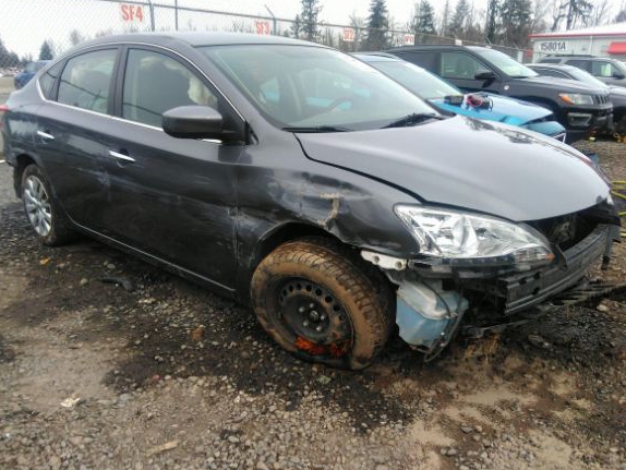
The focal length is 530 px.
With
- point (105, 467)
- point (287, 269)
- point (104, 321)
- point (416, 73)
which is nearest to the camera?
point (105, 467)

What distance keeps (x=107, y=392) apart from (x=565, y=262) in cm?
224

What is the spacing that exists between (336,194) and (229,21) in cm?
925

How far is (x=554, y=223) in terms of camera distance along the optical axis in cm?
244

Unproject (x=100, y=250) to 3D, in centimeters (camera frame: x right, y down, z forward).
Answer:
(-175, 13, 442)

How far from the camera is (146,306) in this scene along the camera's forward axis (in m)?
3.48

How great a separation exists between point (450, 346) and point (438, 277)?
0.88 meters

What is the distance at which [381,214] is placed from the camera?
2308mm

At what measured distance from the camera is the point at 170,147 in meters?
3.05

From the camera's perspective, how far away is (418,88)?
250 inches

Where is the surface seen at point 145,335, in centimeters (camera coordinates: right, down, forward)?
(-98, 59, 314)

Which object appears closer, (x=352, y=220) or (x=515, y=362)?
(x=352, y=220)

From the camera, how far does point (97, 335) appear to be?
3154 millimetres

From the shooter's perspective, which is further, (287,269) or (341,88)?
(341,88)

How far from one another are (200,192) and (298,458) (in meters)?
1.47

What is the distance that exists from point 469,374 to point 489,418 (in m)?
0.32

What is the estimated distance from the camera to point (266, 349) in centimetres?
297

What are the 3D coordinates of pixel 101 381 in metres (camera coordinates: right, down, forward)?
(-1.07, 0.74, 2.72)

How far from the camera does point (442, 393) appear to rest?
260cm

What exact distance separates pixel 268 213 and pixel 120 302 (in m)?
1.49

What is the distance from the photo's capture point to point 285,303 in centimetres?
276

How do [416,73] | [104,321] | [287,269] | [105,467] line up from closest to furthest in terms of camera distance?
1. [105,467]
2. [287,269]
3. [104,321]
4. [416,73]
